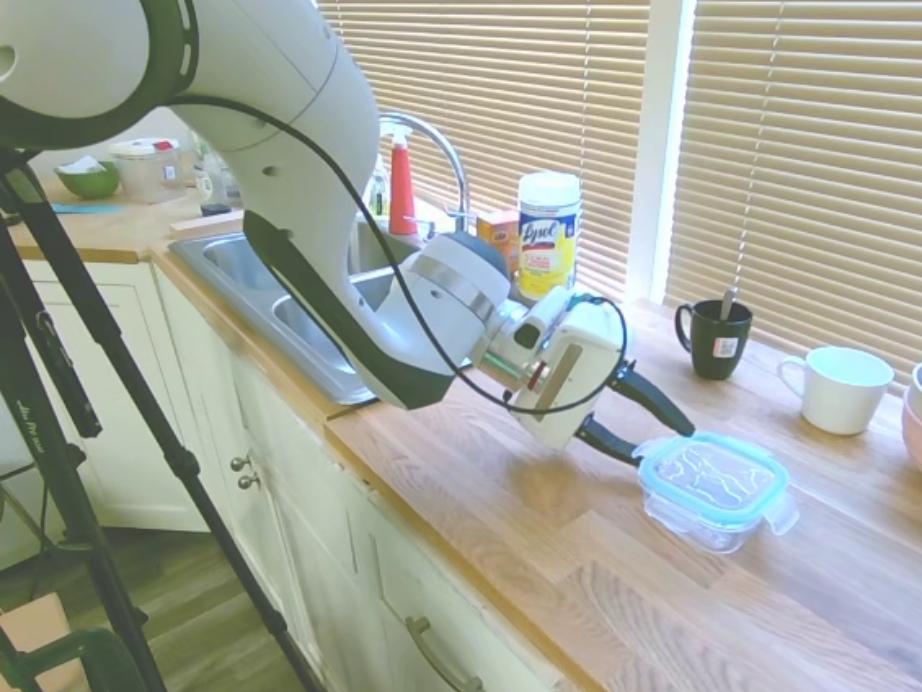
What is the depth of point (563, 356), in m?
0.665
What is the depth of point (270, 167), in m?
0.413
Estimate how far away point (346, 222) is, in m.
0.463
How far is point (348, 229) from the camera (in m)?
0.469
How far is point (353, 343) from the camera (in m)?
0.530
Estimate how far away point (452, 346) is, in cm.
59.1
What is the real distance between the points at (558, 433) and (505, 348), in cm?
13.6
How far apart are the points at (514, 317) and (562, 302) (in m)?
0.058
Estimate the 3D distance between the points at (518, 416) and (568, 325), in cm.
17.3
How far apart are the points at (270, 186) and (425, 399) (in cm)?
23.5
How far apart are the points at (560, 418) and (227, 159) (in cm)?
42.9
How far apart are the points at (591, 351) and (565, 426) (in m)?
0.124
